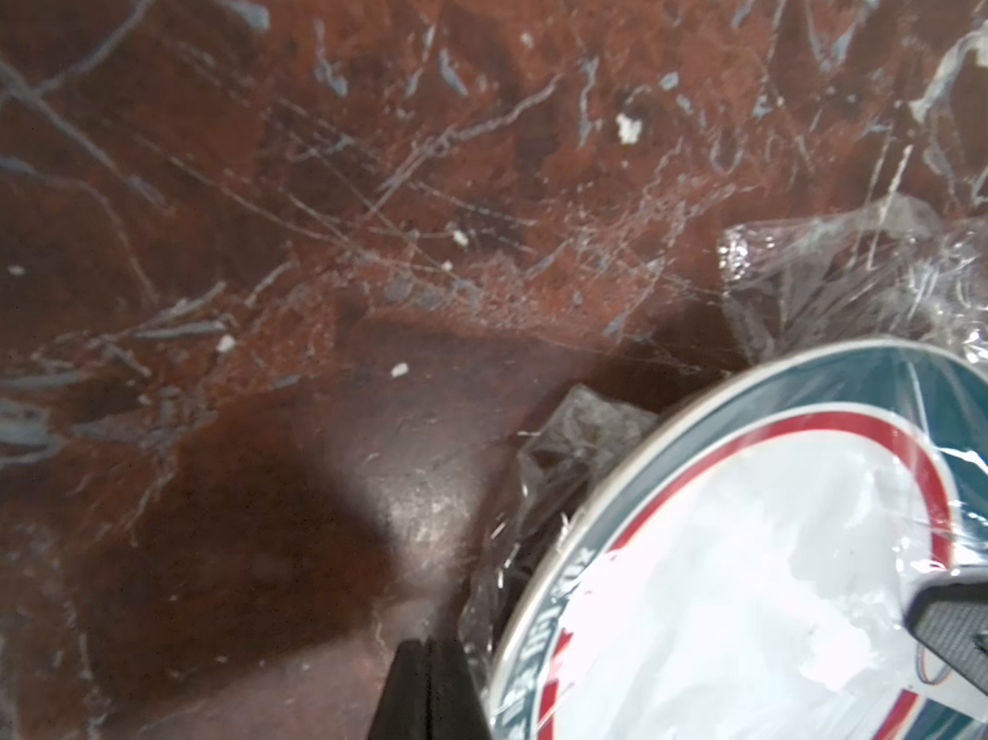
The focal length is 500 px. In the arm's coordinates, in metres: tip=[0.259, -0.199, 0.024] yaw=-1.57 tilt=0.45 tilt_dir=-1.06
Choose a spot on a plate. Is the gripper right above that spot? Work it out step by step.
Plate: pixel (715, 684)
Going straight down, the gripper lands at: (404, 615)
Offset right in the image ≈ 0.085 m
Offset up in the image ≈ -0.037 m
Image right, in the arm's axes = (cos(yaw), sin(yaw)) = (cos(-1.57), sin(-1.57)) = (0.001, -1.000)
Image up, in the arm's axes = (-sin(yaw), cos(yaw)) = (1.000, 0.001)
Move = offset right * image right + offset up * image up = 0.085 * (0.001, -1.000) + (-0.037) * (1.000, 0.001) = (-0.037, -0.085) m
New position = tip + move = (0.259, -0.199) + (-0.037, -0.085) = (0.222, -0.284) m
Distance to move = sqrt((-0.037)^2 + (-0.085)^2) = 0.093 m
Lined up (within 0.02 m)? 0.093 >= 0.02, so no
